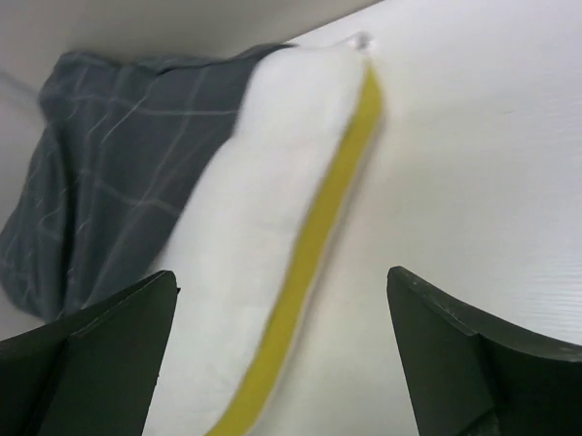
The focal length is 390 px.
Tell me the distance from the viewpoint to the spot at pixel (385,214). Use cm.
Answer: 31.6 centimeters
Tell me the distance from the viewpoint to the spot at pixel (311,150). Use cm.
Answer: 27.4 centimeters
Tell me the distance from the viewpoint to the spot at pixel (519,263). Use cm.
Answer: 24.8 centimeters
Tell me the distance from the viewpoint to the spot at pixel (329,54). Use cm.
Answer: 29.6 centimeters
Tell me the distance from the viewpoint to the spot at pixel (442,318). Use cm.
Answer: 9.3 centimeters
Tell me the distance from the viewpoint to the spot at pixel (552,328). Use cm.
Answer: 22.6 centimeters
